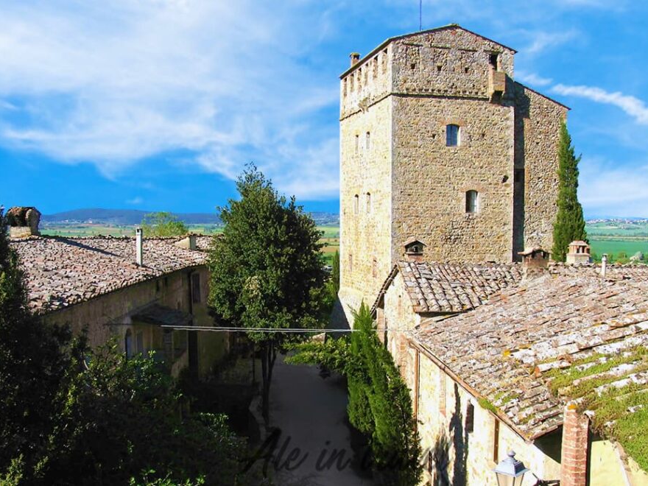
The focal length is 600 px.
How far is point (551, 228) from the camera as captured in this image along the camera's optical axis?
25911mm

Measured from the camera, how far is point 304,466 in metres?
17.3

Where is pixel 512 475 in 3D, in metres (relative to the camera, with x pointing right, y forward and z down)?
(1.78, 5.58, 2.20)

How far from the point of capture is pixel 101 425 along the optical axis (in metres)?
6.84

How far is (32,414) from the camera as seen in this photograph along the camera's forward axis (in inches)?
239

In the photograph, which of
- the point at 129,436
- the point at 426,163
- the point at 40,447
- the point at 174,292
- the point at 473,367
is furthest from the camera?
the point at 426,163

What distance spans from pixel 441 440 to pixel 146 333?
898cm

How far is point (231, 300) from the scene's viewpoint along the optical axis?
20340 millimetres

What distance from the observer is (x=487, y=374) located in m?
8.55

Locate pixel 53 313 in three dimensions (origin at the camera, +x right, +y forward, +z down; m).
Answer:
(-4.59, 10.30, 1.19)

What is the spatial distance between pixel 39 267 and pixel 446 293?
30.8 feet

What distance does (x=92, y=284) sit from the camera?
12951mm

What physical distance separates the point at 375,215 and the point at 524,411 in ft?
62.0

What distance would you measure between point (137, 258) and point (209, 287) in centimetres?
609

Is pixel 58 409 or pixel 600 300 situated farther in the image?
pixel 600 300

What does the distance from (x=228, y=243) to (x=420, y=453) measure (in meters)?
9.92

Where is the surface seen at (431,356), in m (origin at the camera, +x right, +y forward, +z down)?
(1.99, 10.92, 2.08)

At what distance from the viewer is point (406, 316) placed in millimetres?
14930

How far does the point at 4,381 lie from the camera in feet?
18.9

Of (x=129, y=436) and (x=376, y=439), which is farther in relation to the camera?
(x=376, y=439)

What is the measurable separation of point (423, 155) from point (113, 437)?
758 inches

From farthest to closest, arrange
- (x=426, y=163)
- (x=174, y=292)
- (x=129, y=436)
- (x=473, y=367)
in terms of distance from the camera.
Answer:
1. (x=426, y=163)
2. (x=174, y=292)
3. (x=473, y=367)
4. (x=129, y=436)

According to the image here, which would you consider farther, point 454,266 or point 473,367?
point 454,266
